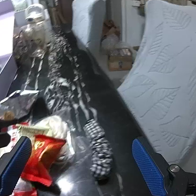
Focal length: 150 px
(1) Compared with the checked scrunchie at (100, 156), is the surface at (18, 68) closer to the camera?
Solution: no
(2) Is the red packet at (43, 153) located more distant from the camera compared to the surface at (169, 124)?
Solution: no
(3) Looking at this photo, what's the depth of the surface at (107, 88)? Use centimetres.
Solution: 32.3 centimetres
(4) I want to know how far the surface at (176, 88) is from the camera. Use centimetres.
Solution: 40.0 centimetres
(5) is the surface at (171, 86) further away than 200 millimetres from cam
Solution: yes
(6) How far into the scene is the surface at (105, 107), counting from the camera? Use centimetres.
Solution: 27.9 centimetres
